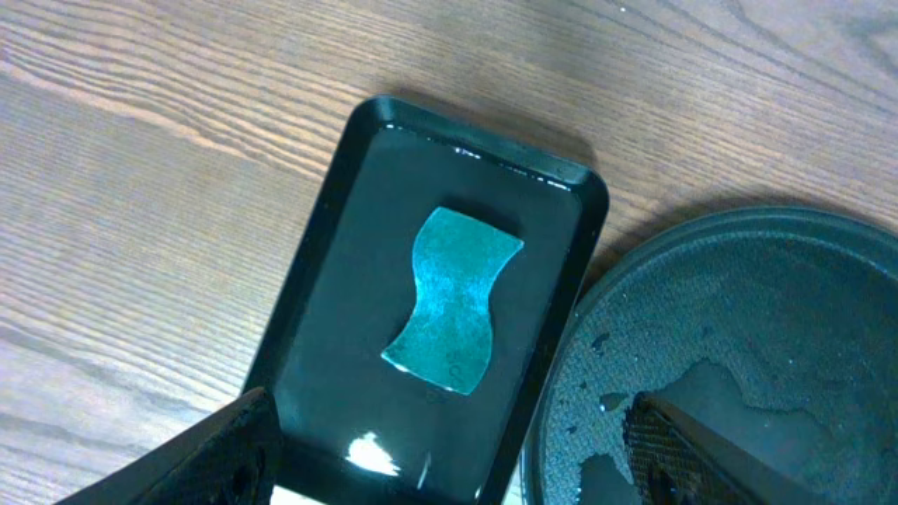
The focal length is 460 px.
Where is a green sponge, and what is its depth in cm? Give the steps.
Pixel: (463, 251)
Endpoints: (428, 381), (475, 221)
Size in pixels = √((475 − 428)² + (381 − 221)²) = 167 px
Real size ≈ 11.4 cm
Distance = focal length × real size / size in pixels = 460 × 11.4 / 167 = 31.4 cm
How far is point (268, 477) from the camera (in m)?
0.094
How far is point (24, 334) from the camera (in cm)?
34.7
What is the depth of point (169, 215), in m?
0.353
